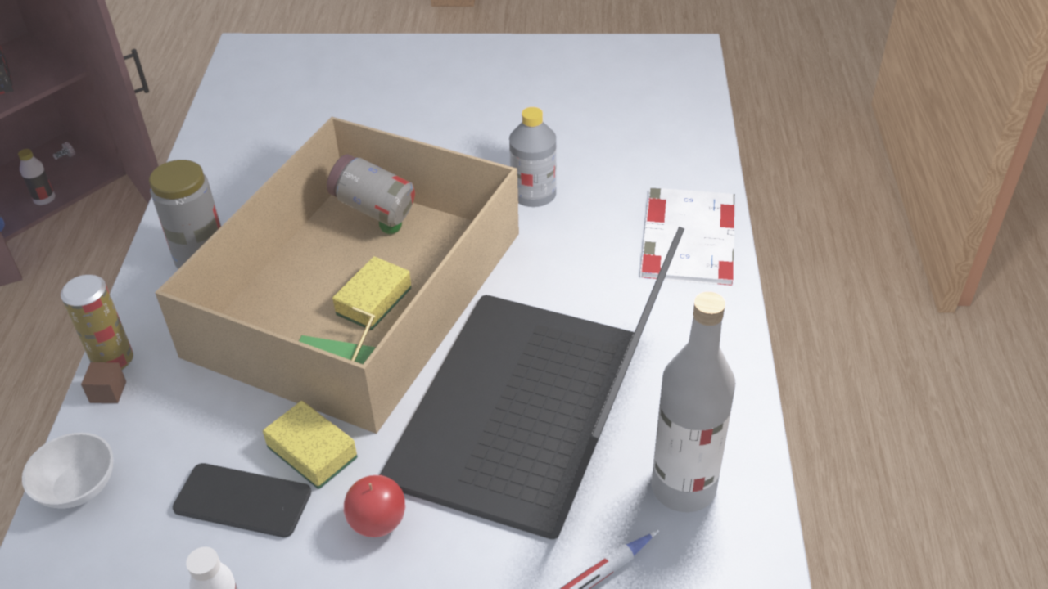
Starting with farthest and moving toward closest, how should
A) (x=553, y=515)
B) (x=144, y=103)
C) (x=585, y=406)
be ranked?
1. (x=144, y=103)
2. (x=585, y=406)
3. (x=553, y=515)

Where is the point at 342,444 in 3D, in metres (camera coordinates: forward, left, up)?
(1.280, 0.212, -0.176)

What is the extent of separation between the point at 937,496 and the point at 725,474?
0.95m

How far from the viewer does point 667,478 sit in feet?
3.98

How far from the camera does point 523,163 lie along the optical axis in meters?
1.57

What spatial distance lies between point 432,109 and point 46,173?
1.43 m

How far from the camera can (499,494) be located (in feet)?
4.11

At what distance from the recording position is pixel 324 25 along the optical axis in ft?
10.71

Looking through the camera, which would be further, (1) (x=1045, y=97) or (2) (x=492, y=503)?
(1) (x=1045, y=97)

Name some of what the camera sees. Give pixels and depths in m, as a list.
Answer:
- bowl (68, 470): 1.297 m
- laptop (517, 412): 1.334 m

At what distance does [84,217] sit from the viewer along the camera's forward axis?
266.2 cm

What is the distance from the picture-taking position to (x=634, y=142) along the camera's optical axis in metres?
1.73

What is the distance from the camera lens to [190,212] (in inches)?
57.35

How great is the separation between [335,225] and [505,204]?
271mm

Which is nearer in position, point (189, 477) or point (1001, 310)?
point (189, 477)

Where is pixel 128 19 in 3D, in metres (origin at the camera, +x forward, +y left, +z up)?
(3.313, 1.197, 0.833)

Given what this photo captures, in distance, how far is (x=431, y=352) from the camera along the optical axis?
141.3 cm

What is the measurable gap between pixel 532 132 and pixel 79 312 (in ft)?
2.12
